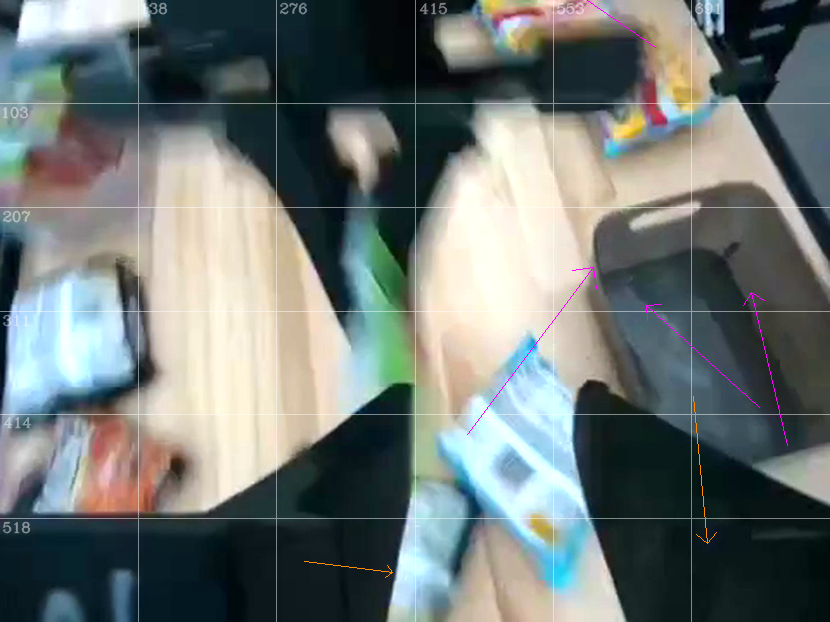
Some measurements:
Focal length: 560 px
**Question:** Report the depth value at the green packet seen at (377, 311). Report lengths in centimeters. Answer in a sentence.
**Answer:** Its depth is about 17.9 centimetres.

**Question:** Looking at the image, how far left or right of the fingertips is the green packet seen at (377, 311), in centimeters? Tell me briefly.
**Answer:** From here, 3.4 centimetres to the left.

